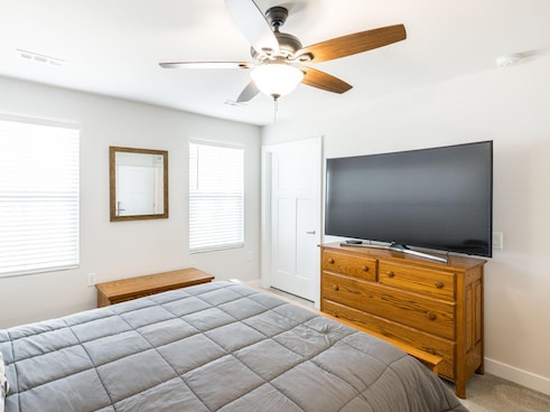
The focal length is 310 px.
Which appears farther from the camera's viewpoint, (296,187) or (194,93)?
(296,187)

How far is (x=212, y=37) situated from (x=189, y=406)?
2.03 meters

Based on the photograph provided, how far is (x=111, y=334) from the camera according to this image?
1.59 m

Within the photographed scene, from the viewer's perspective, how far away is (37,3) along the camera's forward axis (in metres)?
1.58

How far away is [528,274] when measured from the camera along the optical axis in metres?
2.54

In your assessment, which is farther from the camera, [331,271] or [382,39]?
[331,271]

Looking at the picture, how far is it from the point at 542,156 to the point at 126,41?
313cm

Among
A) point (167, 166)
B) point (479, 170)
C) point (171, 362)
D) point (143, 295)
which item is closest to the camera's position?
point (171, 362)

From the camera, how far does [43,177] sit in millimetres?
2794

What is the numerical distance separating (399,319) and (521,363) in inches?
36.0

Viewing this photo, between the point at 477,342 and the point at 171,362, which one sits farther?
the point at 477,342

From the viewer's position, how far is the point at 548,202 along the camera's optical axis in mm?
2440

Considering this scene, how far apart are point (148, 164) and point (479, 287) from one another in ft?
11.3

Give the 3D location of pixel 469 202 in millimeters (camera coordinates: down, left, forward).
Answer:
(-34, -1468, 2482)

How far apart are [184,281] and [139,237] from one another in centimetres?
74

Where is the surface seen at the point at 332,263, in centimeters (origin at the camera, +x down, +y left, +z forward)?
(57, -55, 313)

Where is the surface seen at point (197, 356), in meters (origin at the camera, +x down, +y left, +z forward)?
(0.68, 0.36, 1.40)

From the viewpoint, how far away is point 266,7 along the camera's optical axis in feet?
5.51

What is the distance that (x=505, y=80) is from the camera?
8.49 feet

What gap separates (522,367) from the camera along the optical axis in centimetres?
257

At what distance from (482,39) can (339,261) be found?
79.6 inches

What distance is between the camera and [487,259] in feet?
8.89

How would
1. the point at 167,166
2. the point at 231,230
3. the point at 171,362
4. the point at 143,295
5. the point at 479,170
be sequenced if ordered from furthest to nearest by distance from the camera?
the point at 231,230 → the point at 167,166 → the point at 143,295 → the point at 479,170 → the point at 171,362
